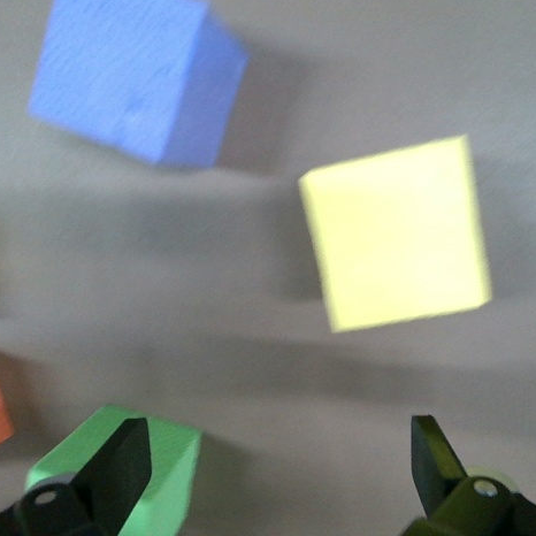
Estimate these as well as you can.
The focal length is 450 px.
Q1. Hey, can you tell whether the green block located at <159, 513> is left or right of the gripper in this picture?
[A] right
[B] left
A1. B

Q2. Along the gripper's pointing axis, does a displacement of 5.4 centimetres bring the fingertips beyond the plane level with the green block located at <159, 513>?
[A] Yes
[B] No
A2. A

